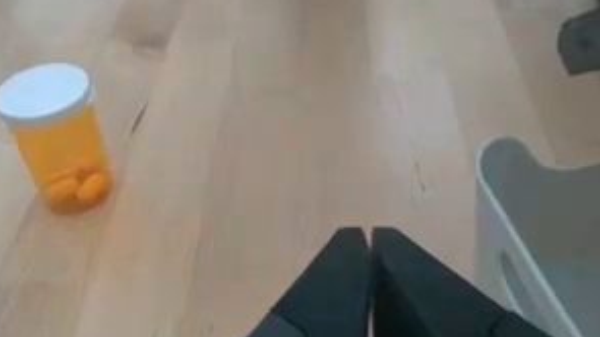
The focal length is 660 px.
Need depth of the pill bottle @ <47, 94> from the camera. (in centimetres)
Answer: It's about 31.5cm away.
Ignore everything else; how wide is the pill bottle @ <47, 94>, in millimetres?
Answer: Best guess: 39mm.
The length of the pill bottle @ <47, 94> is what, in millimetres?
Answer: around 75mm
